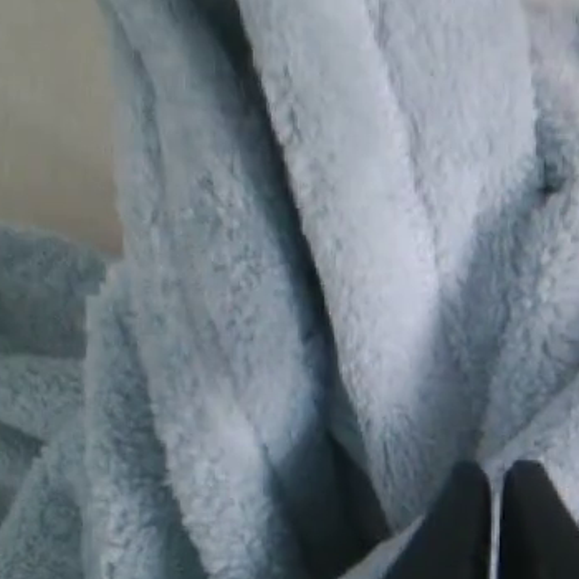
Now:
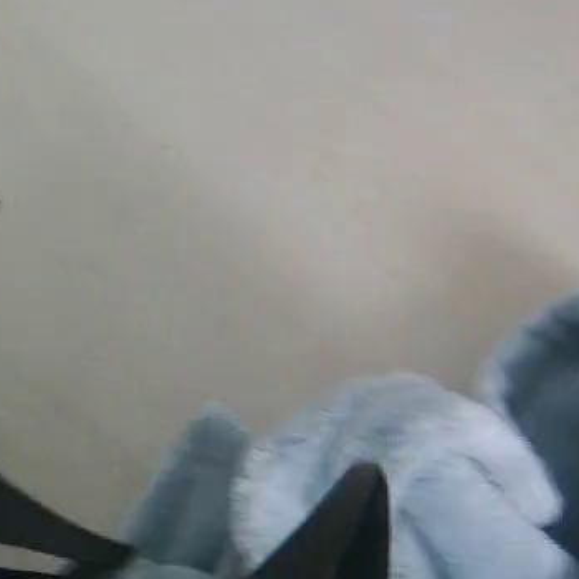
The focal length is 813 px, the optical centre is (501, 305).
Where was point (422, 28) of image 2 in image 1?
out of view
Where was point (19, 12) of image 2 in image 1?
out of view
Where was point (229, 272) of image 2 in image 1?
out of view
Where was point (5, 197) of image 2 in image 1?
out of view
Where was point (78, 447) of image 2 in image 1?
out of view
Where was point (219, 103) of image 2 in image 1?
out of view
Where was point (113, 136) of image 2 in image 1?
out of view
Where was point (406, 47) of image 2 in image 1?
out of view
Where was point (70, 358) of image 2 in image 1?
out of view
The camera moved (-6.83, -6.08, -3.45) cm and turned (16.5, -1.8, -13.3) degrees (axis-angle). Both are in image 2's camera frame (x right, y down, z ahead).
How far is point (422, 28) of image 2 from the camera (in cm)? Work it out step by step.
In image 1: out of view, so can't triangulate
Depth by eye ≈ 37.4 cm
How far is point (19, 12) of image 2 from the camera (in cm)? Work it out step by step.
In image 1: out of view, so can't triangulate
Depth by eye ≈ 39.1 cm
